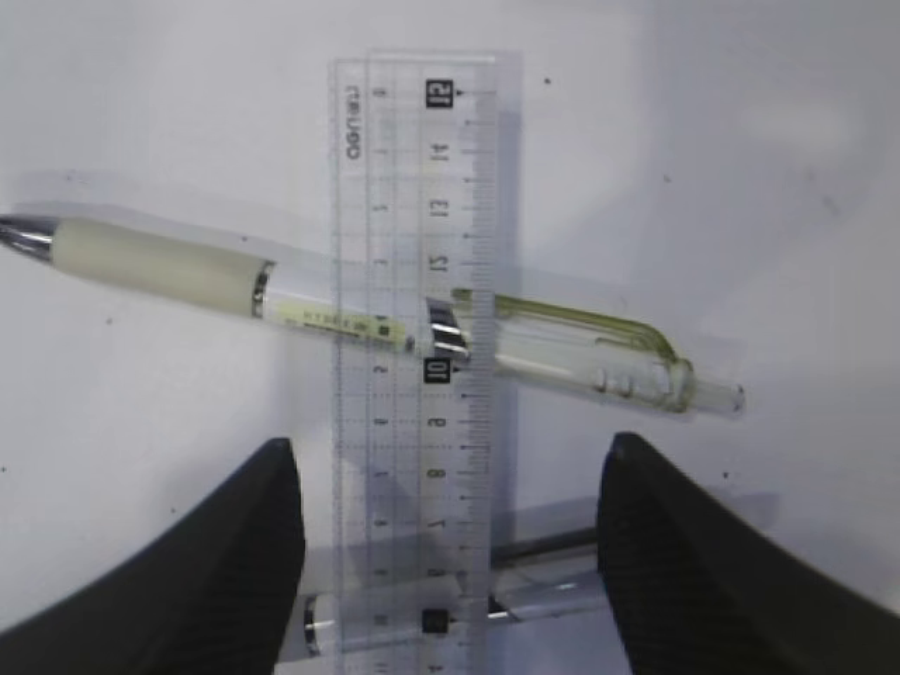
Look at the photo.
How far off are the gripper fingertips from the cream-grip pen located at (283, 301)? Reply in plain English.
Distance from the fingertips to the cream-grip pen located at (283, 301): 0.042 meters.
